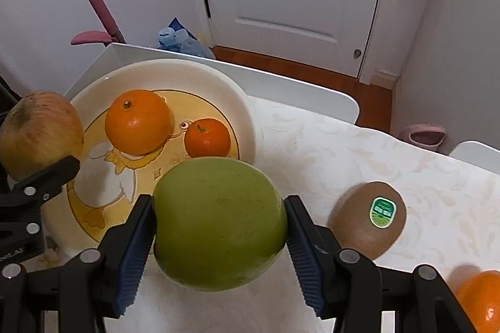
Input: I need the width of the small orange @ [139, 126]. In metres, please. No need to be exact.
Output: My estimate is 0.06 m.
Input: Width of the green apple @ [220, 214] please. In metres, please. No need to be exact.
Output: It measures about 0.05 m.
